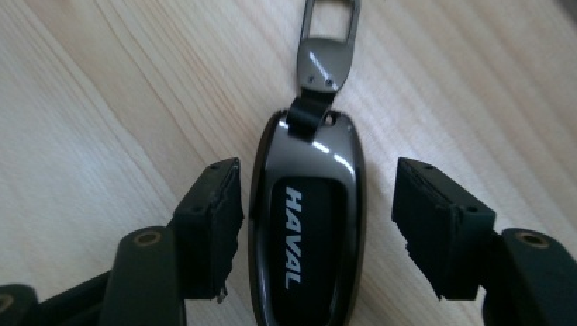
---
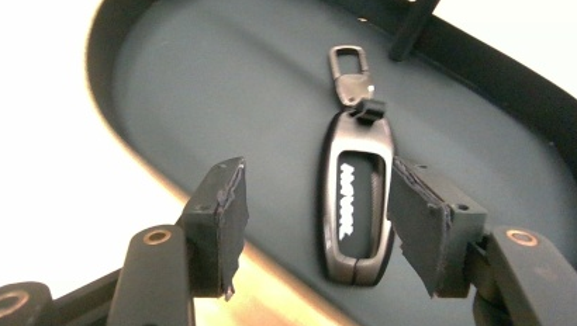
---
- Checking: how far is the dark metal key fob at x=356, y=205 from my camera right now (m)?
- 0.154m
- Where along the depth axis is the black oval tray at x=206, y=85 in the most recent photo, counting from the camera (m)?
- 0.186m
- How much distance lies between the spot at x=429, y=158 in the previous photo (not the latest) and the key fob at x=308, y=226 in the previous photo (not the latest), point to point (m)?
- 0.057m
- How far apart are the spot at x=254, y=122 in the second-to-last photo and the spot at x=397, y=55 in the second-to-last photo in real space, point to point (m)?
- 0.063m
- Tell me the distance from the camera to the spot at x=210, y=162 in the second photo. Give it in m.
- 0.172m
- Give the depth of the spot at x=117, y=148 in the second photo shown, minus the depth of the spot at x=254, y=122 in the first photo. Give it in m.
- 0.053m
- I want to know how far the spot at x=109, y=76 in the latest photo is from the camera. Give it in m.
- 0.180m
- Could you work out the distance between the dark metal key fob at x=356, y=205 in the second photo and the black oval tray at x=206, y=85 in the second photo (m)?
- 0.113m
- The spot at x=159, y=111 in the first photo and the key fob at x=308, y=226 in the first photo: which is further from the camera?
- The spot at x=159, y=111 in the first photo
